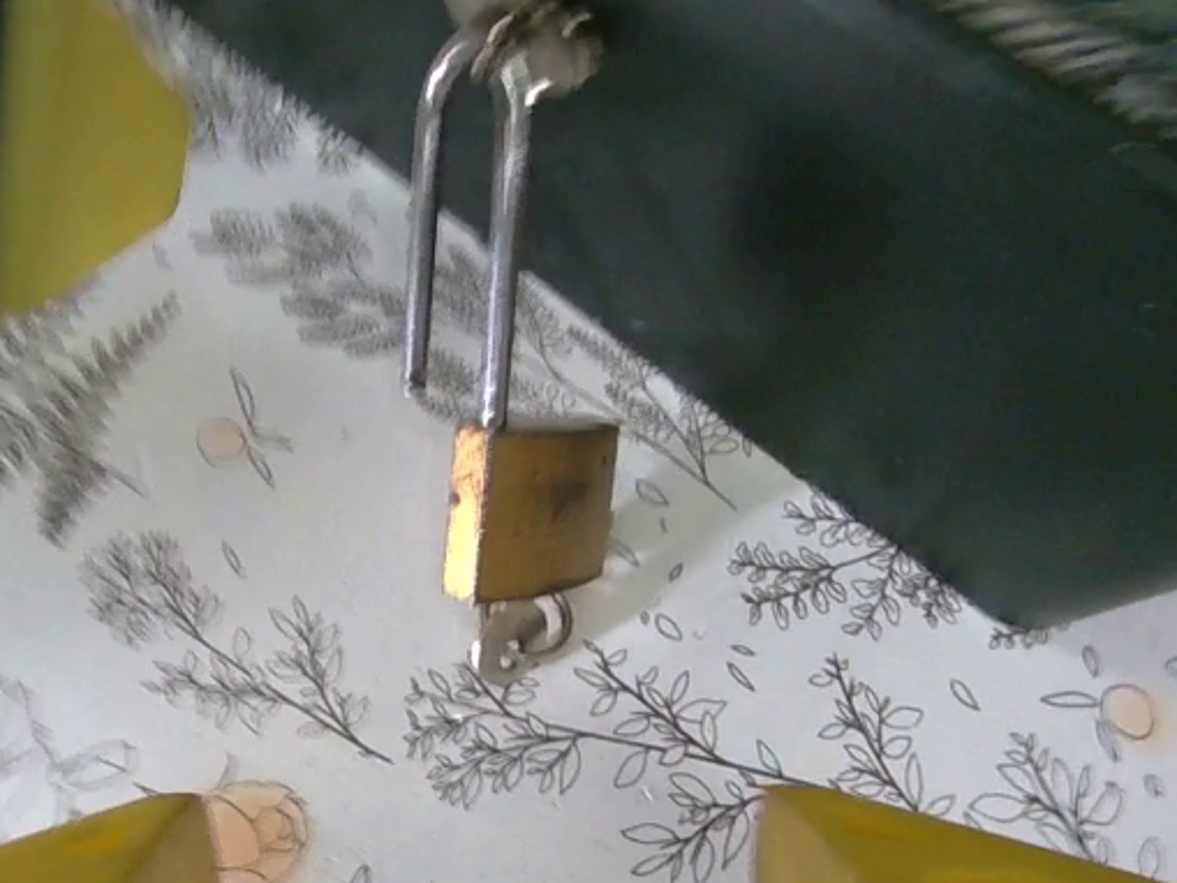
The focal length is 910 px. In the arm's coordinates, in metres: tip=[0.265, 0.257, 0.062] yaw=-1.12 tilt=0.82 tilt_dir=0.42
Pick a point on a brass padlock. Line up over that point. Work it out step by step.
Brass padlock: pixel (533, 481)
Going straight down, the gripper lands at: (477, 841)
Gap right in the picture ≈ 0.008 m
Gap up in the picture ≈ 0.048 m
Picture right, in the arm's axes = (cos(yaw), sin(yaw)) = (cos(-1.12), sin(-1.12)) = (0.436, -0.900)
Picture up, in the arm's axes = (-sin(yaw), cos(yaw)) = (0.900, 0.436)
Move = gap right · picture right + gap up · picture up = 0.008 · (0.436, -0.900) + 0.048 · (0.900, 0.436) = (0.047, 0.014) m
Target = tip + move = (0.265, 0.257) + (0.047, 0.014) = (0.312, 0.271) m
Length of the move = √(0.047² + 0.014²) = 0.049 m
Lined up to begin with (within 0.02 m)? 0.049 ≥ 0.02, so no
